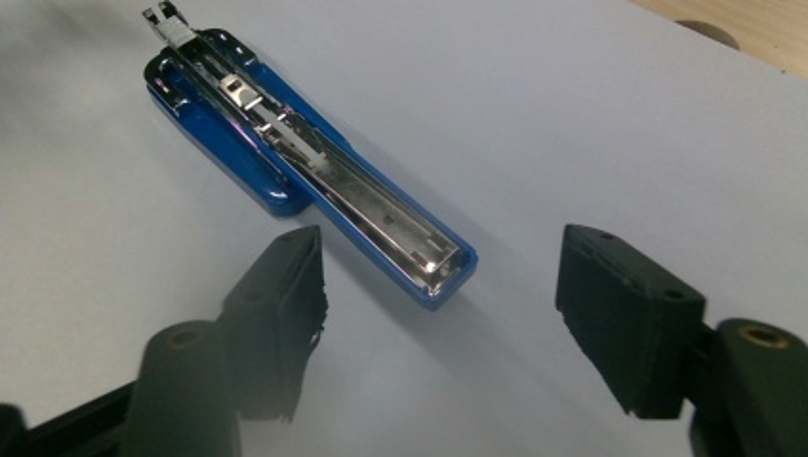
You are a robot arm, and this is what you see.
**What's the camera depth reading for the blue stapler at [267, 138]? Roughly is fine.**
173 mm.

